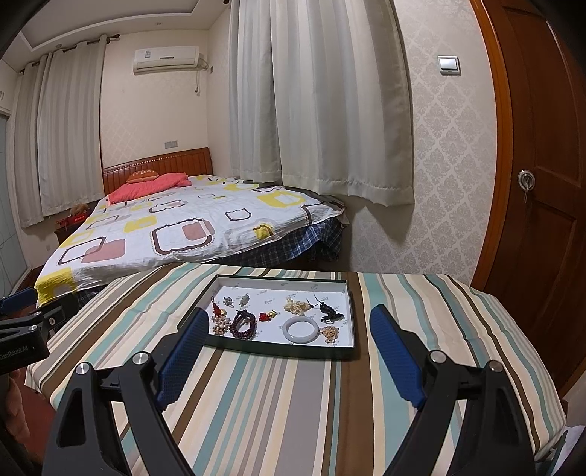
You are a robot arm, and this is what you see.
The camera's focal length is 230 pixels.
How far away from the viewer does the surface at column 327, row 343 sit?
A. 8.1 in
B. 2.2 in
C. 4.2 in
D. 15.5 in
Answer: D
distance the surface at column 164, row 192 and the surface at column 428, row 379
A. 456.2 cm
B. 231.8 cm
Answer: B
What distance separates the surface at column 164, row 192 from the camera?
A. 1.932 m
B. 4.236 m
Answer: A
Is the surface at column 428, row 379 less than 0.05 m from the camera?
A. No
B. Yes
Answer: A
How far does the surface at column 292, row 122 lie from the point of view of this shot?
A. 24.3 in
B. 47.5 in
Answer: B
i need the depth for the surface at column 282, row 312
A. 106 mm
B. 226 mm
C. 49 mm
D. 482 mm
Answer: D
